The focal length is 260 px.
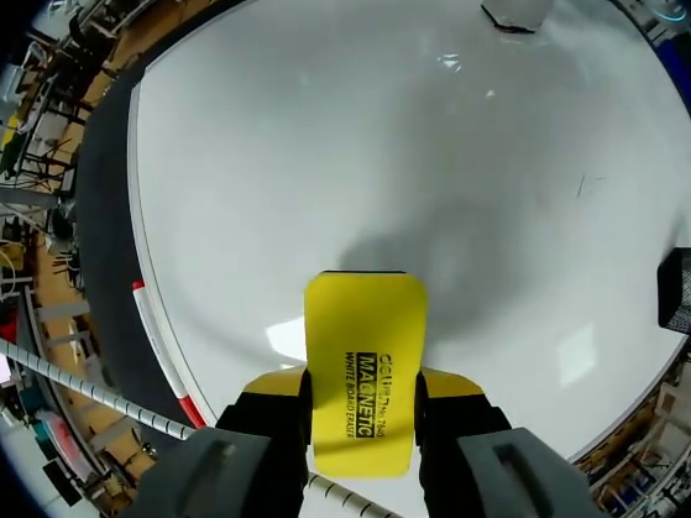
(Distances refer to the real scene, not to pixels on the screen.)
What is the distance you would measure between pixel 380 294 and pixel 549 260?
12.8 centimetres

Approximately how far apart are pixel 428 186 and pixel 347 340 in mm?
100

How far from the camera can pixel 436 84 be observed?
140 mm

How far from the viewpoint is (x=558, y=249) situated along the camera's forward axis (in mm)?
132

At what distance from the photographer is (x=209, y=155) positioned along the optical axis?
0.162m

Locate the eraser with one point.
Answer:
[366,370]

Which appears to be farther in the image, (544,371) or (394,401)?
(544,371)

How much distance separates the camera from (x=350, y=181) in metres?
0.149

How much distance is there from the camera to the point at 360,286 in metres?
0.094

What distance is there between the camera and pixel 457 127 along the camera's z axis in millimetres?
140

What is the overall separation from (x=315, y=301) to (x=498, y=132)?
0.506 ft

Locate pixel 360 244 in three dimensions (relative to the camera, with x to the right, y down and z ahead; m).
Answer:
(0.008, -0.009, 0.149)

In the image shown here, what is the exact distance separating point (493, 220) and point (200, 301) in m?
0.202

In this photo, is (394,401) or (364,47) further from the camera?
(364,47)

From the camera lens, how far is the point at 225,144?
0.160m

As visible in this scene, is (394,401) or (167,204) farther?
(167,204)

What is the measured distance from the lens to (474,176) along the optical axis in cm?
13.9

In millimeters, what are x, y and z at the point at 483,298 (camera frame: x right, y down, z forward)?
(83, 24, 140)
